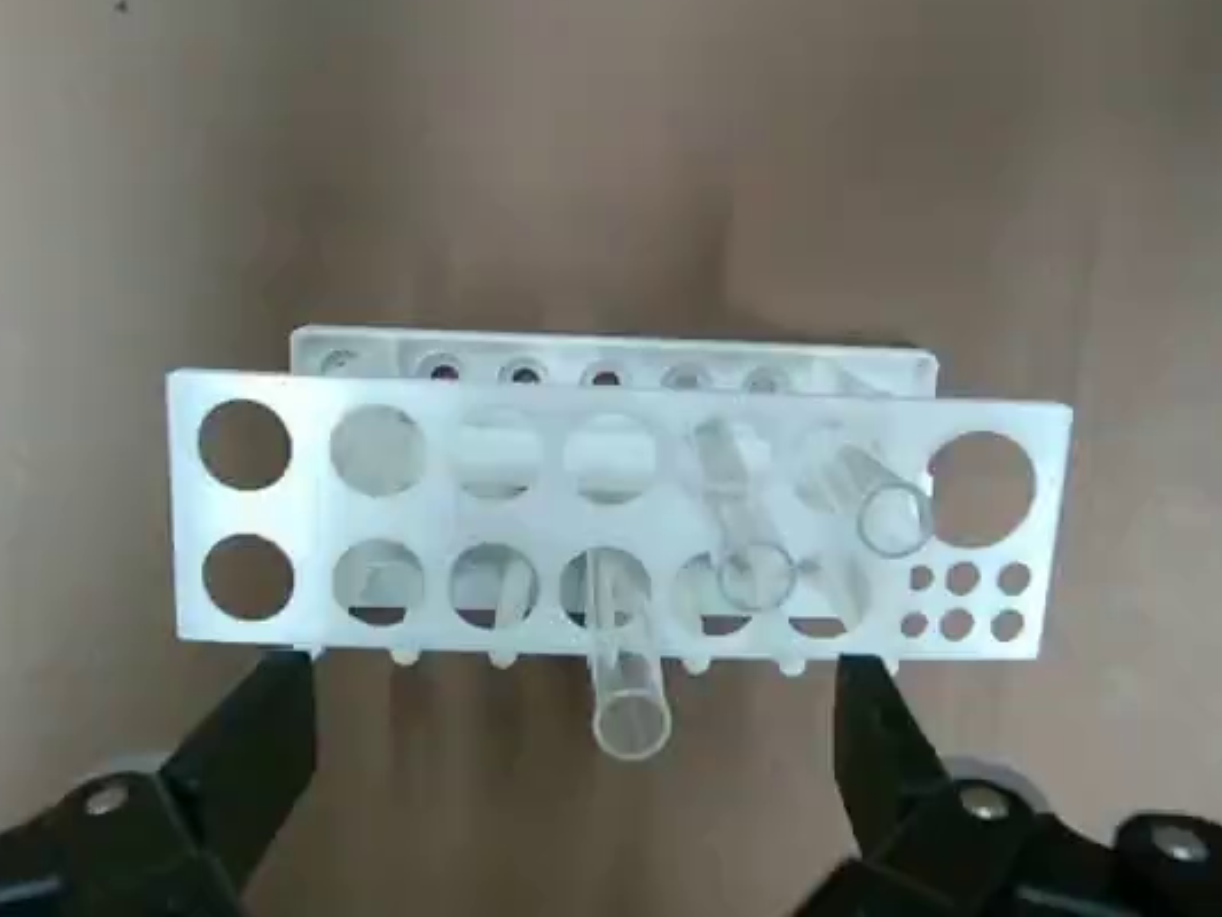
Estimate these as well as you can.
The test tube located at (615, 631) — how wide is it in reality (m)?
roughly 0.015 m
